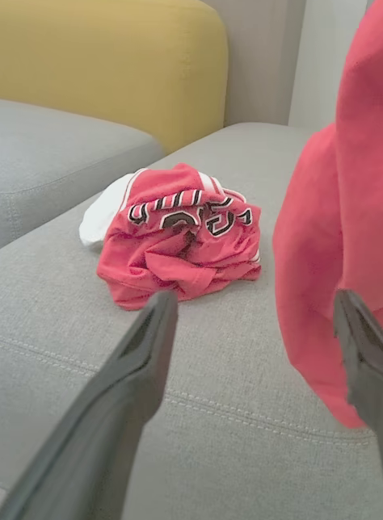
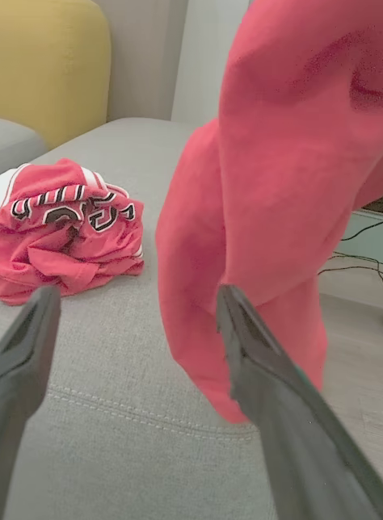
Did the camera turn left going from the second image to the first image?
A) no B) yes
B)
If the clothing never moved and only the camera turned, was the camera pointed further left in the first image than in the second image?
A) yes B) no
A)
